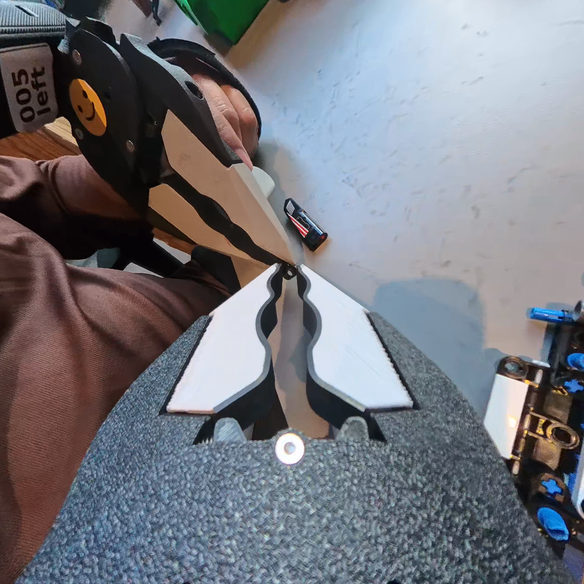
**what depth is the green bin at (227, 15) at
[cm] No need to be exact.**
Depth: 27 centimetres.

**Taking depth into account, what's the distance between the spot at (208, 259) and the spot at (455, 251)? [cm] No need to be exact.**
About 34 centimetres.

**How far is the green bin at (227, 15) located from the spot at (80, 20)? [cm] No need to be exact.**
Estimated: 24 centimetres.

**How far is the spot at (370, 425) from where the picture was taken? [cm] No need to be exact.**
6 centimetres.

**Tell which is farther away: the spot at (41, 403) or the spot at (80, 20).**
Farther: the spot at (41, 403)

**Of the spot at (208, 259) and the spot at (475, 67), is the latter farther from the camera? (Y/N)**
N.

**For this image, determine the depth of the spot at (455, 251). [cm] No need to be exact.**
I'd estimate 12 centimetres.

